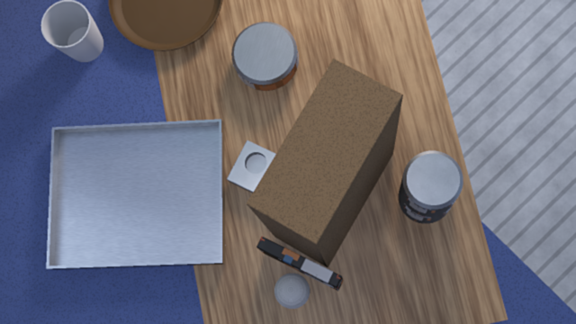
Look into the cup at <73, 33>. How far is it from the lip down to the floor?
7.0 cm
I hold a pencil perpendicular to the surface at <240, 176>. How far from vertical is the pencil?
0°
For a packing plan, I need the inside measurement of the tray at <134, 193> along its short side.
17.6 cm
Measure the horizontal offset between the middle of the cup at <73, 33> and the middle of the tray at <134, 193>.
22.4 cm
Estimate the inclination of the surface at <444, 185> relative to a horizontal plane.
0°
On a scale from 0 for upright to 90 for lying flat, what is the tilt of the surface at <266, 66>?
90°
